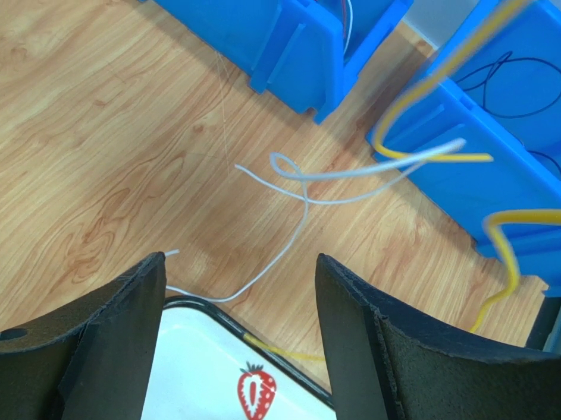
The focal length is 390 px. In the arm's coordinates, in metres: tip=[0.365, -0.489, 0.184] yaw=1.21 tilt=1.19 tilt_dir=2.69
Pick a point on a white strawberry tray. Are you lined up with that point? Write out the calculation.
White strawberry tray: pixel (225, 385)
Going straight down, the gripper lands at: (196, 299)
Error right in the image ≈ 0.026 m
Error up in the image ≈ -0.061 m
Image right, in the arm's axes = (cos(yaw), sin(yaw)) = (cos(1.21), sin(1.21)) = (0.353, 0.936)
Image up, in the arm's axes = (-sin(yaw), cos(yaw)) = (-0.936, 0.353)
Move = error right * image right + error up * image up = 0.026 * (0.353, 0.936) + (-0.061) * (-0.936, 0.353) = (0.066, 0.003) m
Target = tip + move = (0.365, -0.489) + (0.066, 0.003) = (0.431, -0.486) m
Length of the move = sqrt(0.066^2 + 0.003^2) = 0.066 m
Lined up (within 0.02 m)? 0.066 >= 0.02, so no
